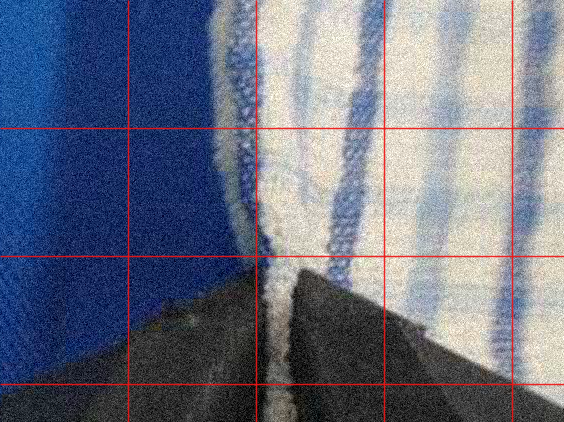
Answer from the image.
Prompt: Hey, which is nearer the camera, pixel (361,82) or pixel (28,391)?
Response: Pixel (28,391)

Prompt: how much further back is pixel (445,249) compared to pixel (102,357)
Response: 5.9 centimeters

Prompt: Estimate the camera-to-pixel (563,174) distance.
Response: 18.5 centimeters

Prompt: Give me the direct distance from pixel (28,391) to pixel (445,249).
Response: 8.3 centimeters

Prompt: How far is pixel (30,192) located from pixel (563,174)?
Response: 7.8 centimeters

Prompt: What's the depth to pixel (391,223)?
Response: 17.9 centimeters

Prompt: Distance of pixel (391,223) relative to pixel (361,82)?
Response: 2.1 centimeters

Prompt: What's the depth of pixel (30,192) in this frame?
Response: 18.7 centimeters

